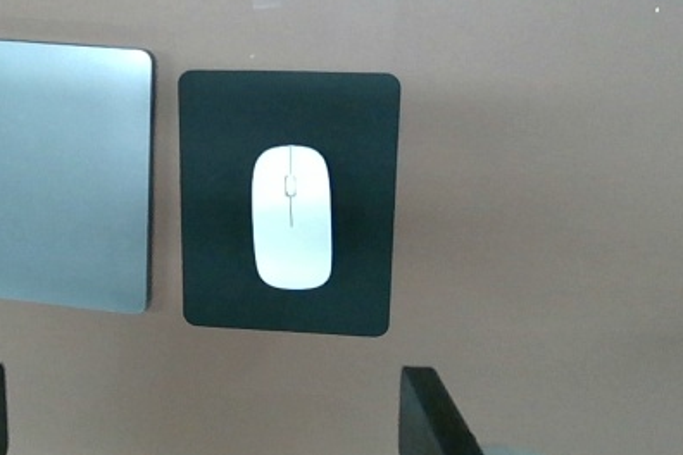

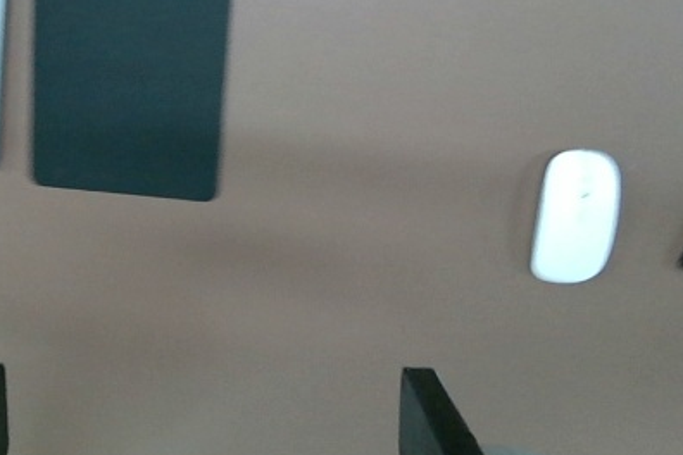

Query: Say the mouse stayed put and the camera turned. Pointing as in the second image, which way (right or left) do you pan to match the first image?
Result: Right.
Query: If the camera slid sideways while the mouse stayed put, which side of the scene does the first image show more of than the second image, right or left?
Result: Right.
